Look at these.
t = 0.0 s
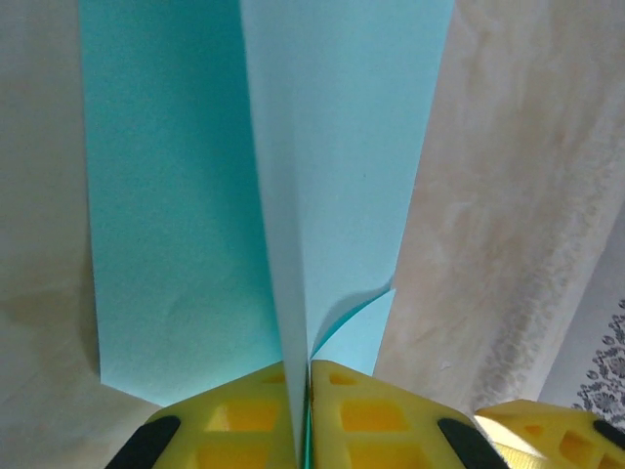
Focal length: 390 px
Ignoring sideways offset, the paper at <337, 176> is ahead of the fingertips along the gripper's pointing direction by 32 mm.
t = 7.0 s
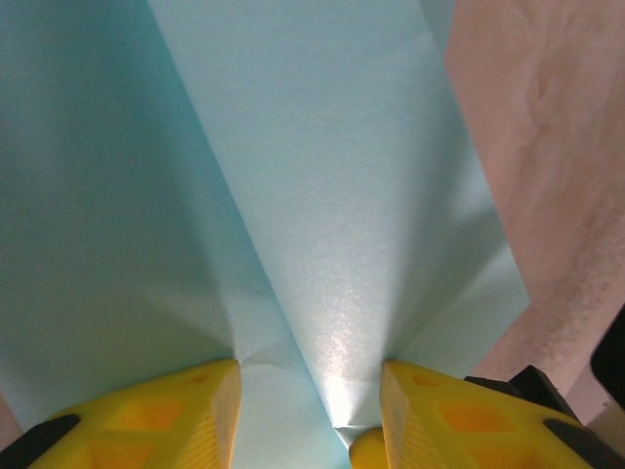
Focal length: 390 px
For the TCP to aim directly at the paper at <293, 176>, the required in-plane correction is 3 mm to the left and 49 mm up.
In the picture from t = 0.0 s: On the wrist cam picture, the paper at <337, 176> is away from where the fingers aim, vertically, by 41 mm up.
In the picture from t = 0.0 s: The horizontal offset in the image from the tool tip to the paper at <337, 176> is 7 mm to the right.
